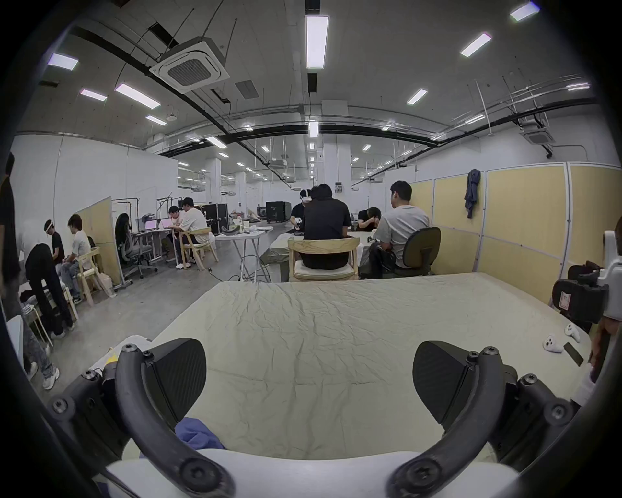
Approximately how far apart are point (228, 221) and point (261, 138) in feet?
12.030

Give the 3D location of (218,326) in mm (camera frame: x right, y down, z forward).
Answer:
(-367, 304, 632)

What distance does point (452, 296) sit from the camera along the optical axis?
78.3cm

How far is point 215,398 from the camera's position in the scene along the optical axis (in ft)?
1.075

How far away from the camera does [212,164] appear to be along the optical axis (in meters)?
6.372

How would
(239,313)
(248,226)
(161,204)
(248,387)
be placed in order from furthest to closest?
(161,204) > (248,226) > (239,313) > (248,387)

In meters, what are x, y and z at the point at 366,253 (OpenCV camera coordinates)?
(0.626, 0.040, 2.043)

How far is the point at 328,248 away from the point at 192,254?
9.904 feet

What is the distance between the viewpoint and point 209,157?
6.490 m

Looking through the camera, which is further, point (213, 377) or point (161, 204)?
point (161, 204)

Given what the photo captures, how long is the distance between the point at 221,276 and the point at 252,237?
1.371 m

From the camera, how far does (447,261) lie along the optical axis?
192.7cm

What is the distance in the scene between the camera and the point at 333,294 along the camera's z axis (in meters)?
0.928

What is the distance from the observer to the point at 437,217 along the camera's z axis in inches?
84.41

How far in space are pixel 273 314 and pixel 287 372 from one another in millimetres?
322

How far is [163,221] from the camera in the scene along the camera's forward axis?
8.748 ft

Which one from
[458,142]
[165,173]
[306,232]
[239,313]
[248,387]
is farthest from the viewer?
[458,142]

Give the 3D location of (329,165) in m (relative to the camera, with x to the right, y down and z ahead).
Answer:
(0.668, -3.059, 6.168)

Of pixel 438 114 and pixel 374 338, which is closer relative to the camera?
pixel 374 338

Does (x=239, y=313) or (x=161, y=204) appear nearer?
(x=239, y=313)

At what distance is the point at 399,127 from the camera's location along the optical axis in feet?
18.199

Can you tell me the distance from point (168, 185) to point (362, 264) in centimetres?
612.1

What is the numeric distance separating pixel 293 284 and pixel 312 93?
714.3cm
